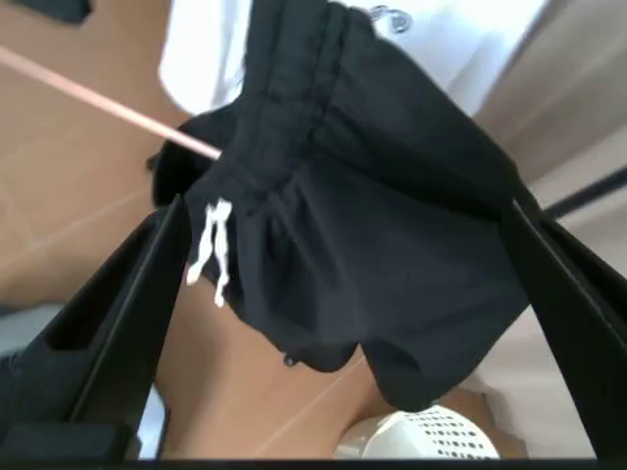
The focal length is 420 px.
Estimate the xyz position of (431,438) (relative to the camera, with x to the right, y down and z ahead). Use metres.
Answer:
(0.325, 0.559, 1.159)

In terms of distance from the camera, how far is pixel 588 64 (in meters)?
0.64

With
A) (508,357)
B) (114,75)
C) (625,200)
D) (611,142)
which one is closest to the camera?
(611,142)

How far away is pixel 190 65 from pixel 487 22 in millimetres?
429

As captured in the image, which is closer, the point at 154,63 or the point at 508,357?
the point at 508,357

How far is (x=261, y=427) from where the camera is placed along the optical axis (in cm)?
116.0

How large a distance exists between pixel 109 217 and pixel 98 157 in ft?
0.67

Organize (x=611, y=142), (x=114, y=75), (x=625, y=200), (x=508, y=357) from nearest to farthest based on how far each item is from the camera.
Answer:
(x=611, y=142), (x=625, y=200), (x=508, y=357), (x=114, y=75)

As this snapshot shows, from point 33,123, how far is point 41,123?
0.02 meters

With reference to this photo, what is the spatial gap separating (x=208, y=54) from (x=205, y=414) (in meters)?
0.92

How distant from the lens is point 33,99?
1299 millimetres

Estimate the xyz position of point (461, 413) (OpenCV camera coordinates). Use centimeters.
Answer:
(47.0, 56.5, 133.4)

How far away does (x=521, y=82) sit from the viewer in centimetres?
67.9

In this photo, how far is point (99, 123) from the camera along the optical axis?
1335 mm

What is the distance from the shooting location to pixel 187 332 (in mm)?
1196

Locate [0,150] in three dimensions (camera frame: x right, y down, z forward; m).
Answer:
(-0.911, -0.245, 1.222)

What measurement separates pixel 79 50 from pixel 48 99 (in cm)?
21.4

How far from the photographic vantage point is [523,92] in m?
0.70

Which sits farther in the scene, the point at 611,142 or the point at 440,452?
the point at 440,452

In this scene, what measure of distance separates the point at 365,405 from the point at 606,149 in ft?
3.11

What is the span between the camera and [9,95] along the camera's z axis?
128.4 centimetres

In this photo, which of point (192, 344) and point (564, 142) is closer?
point (564, 142)

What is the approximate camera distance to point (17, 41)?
1346 mm
